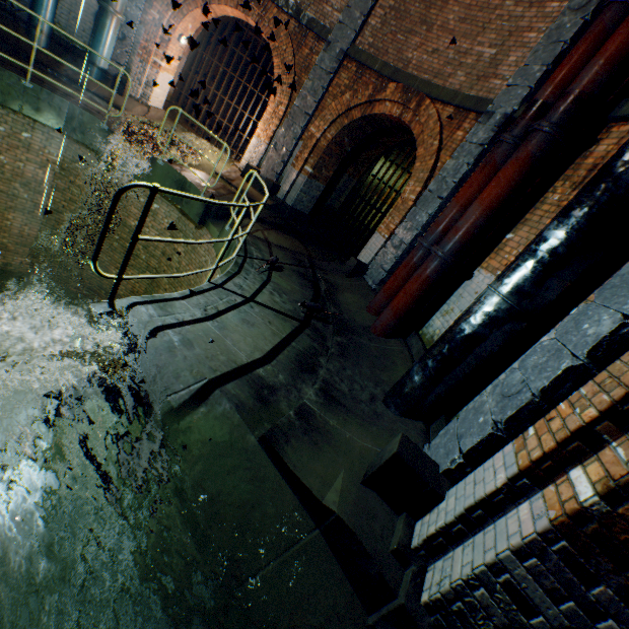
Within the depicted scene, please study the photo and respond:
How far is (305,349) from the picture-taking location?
4595 millimetres

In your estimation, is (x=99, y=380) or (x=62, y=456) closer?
(x=62, y=456)

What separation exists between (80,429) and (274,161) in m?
9.81

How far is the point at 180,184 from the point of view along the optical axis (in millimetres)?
7914

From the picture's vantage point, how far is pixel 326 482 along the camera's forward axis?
2.69 m

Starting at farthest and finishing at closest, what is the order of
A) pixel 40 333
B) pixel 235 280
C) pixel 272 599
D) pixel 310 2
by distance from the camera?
pixel 40 333, pixel 310 2, pixel 235 280, pixel 272 599

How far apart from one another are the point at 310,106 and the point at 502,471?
10.4 meters

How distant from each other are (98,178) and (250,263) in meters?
5.69

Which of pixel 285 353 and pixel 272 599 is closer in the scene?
pixel 272 599

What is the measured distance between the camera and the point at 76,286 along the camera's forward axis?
9.80m

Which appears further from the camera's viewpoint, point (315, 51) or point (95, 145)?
point (315, 51)

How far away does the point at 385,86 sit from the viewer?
8577mm

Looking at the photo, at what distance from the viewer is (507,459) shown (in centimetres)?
219

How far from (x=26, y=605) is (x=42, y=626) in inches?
4.9

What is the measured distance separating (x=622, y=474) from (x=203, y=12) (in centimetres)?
284

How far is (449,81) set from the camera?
7.66 metres

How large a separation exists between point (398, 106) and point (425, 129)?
4.41 ft

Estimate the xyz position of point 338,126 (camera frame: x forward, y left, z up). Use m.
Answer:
(9.51, -0.70, 5.52)

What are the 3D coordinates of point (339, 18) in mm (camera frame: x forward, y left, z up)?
(8845, -680, 8073)

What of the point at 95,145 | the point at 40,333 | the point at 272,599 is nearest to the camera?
the point at 272,599

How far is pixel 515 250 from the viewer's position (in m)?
4.82

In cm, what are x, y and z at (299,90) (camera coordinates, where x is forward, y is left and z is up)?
(978, 44, 675)

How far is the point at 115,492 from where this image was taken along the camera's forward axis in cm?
213
